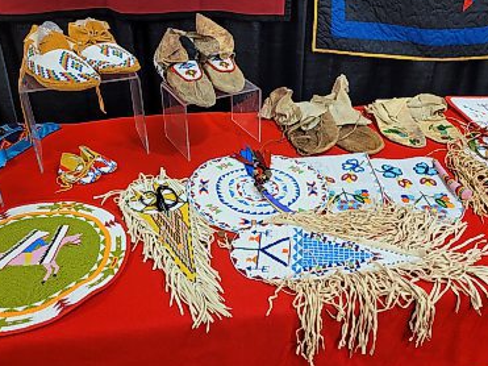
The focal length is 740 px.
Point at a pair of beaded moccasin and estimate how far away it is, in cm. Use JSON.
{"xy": [74, 55], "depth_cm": 155.6}
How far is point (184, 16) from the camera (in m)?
1.951
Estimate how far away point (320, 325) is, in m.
1.270
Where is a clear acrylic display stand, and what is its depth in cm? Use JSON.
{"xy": [38, 87], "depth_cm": 152.7}
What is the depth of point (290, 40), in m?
2.092
